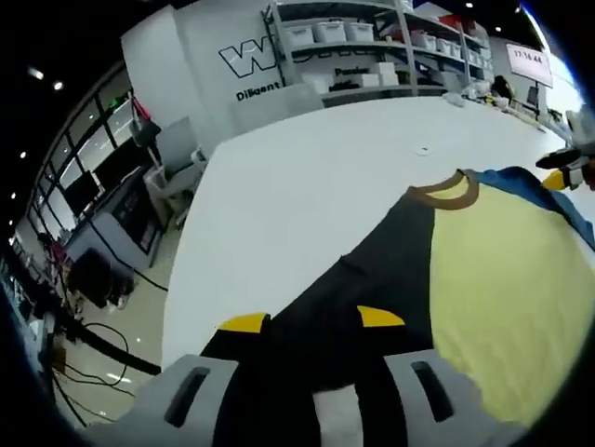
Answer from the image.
Which is the more distant of the spot at pixel <427, 286> and the spot at pixel <466, 228>?
Answer: It would be the spot at pixel <466, 228>.
Which is closest to the camera between the spot at pixel <289, 246> and the spot at pixel <246, 66>?
Answer: That would be the spot at pixel <289, 246>.
Does the camera see the spot at pixel <446, 255> from a shorter distance than the spot at pixel <172, 123>?
Answer: Yes
How far is the spot at pixel <348, 251> from where the picture was taken (millimeters)?
Answer: It's 197 mm away.
